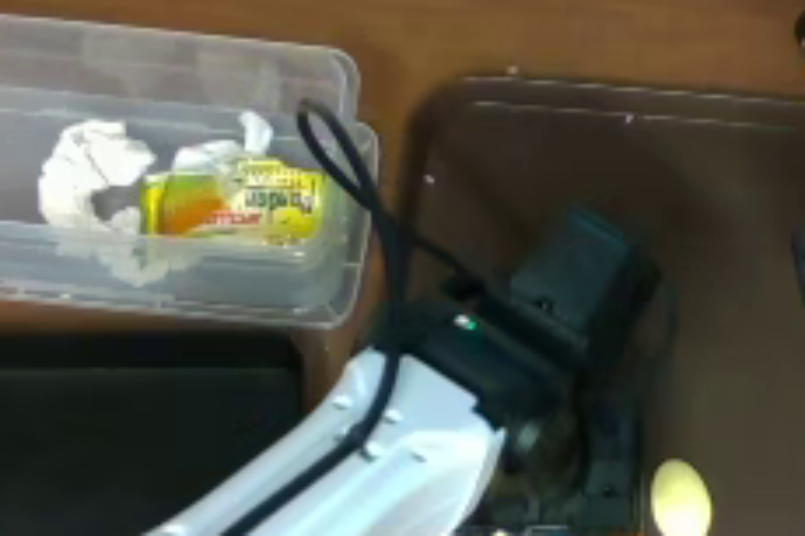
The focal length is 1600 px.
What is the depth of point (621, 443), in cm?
77.9
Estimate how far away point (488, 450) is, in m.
0.58
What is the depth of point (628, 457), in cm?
77.7
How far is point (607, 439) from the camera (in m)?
0.78
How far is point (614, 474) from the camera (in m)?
0.78
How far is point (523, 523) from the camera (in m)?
0.78
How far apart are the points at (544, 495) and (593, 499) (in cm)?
4.6
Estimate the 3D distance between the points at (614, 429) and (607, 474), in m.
0.02
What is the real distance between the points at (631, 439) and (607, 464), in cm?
1.7
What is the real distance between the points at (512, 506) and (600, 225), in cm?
14.5
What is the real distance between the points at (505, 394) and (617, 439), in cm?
18.9
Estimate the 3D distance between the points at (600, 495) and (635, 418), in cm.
4.1
